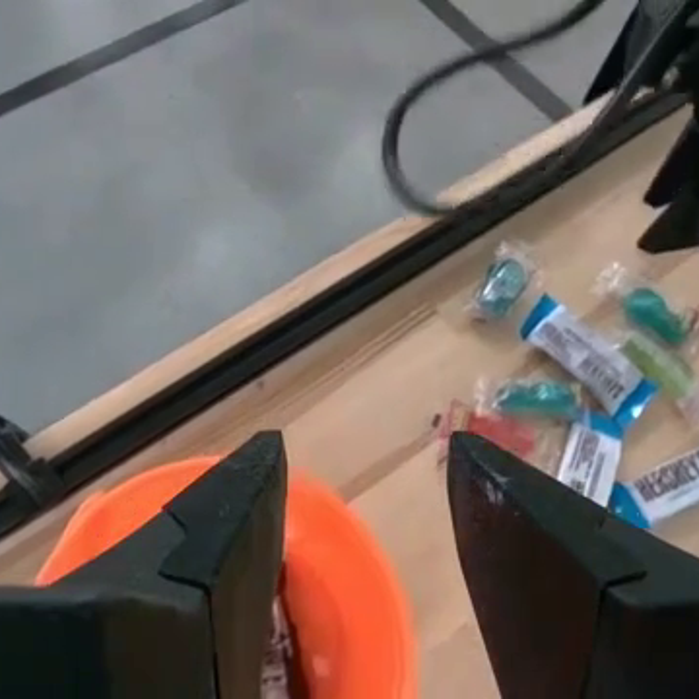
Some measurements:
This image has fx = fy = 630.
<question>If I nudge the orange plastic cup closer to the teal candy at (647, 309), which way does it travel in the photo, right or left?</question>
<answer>Right.</answer>
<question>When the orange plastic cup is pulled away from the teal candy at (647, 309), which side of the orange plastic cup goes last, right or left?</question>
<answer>Right.</answer>
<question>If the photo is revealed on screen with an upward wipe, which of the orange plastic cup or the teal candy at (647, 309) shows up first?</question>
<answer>The orange plastic cup.</answer>
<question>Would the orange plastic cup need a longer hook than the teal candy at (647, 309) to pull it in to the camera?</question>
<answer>No.</answer>
